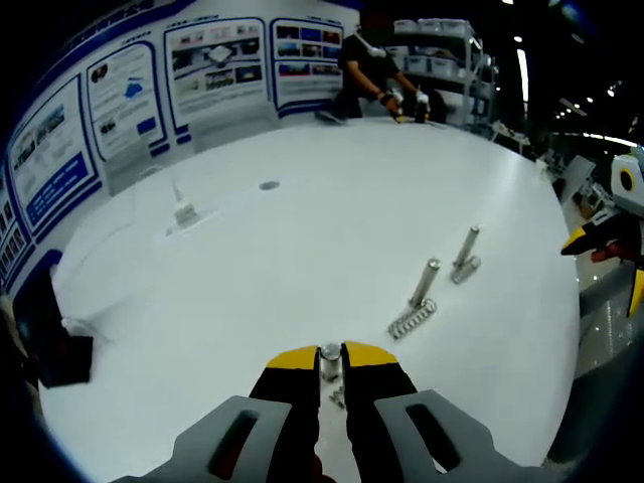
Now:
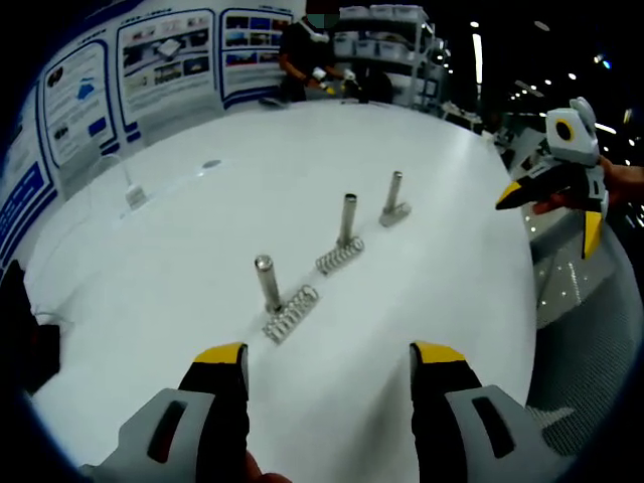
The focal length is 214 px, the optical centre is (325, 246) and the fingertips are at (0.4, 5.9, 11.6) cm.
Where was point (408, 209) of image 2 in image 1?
[477, 263]
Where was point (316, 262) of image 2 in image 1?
[388, 326]
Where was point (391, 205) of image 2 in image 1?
[463, 259]
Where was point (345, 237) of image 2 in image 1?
[418, 298]
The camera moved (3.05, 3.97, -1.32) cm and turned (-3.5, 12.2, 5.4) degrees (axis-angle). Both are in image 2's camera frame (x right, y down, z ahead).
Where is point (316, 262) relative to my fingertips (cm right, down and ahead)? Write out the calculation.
Same point in image 1: (388, 326)
Lens distortion: too large to triangulate
Estimated depth ≈ 20.1 cm
Right of the camera = (x - centre x) × depth / focal length = (316 - 325) × 20.1 / 214 = -0.8 cm
Down from the camera = (y - centre y) × depth / focal length = (262 - 246) × 20.1 / 214 = 1.5 cm
From the fingertips = (right, down, depth) - fingertips = (-0.8, 1.5, 20.1) - (0.4, 5.9, 11.6) = (-1.2, -4.4, 8.5) cm
Between the fingers? no
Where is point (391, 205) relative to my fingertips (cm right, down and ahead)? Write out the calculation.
Same point in image 1: (463, 259)
Lens distortion: significant, but it mostly cancels in the depth
Without the rotation = (463, 259) rotated by (3.5, -12.2, -5.4) degrees = (405, 236)
Disparity in y = 236 - 205 = 31 px
Pixels from centre = 236 - 246 = -10 px
Depth = (focal length × move down - pixels from centre × move ahead) / disparity = (214 × 3.97 - (-10) × (-1.32)) / 31 = (849.58 - 13.2) / 31 = 836.38 / 31 = 27.0 cm
Right of the camera ≈ 8.8 cm
Down from the camera ≈ -5.4 cm
From the fingertips = (right, down, depth) - fingertips = (8.8, -5.4, 27.0) - (0.4, 5.9, 11.6) = (8.4, -11.3, 15.4) cm
Between the fingers? no
